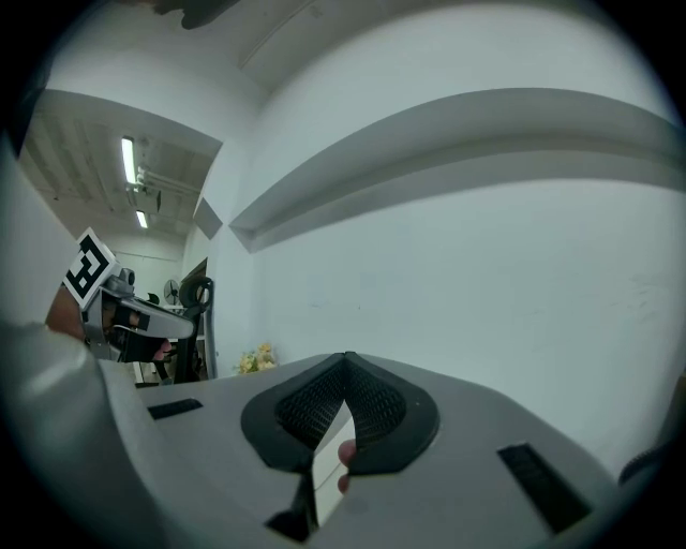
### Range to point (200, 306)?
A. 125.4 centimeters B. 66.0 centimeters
B

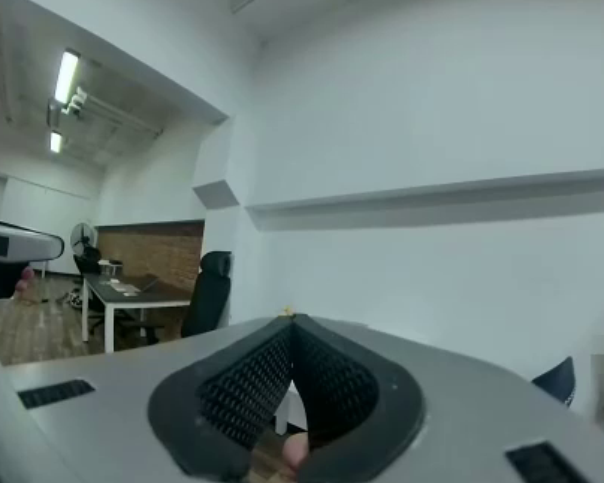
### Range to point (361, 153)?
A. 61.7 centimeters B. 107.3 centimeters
B

